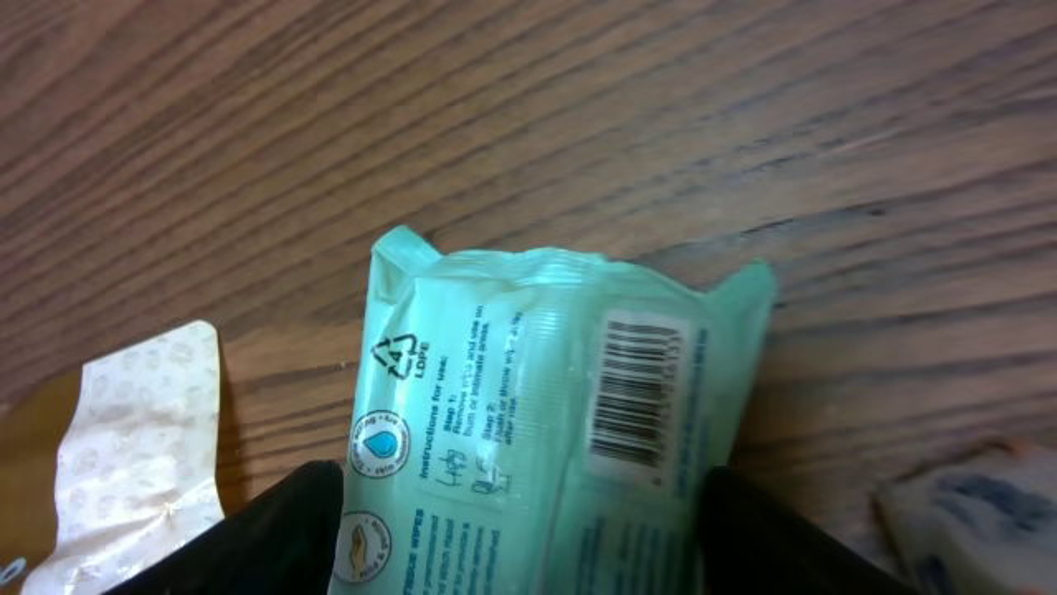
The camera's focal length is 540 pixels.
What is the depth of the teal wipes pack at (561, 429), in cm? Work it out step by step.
Actual size ≈ 7.1 cm
Endpoints: (354, 409), (732, 446)
Size in the image = sqrt((732 - 354)^2 + (446 - 409)^2) = 380 px
Distance = focal length * actual size / size in the image = 540 * 7.1 / 380 = 10.1 cm
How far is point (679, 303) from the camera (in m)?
0.097
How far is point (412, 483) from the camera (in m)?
0.101
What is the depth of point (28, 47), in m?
0.179
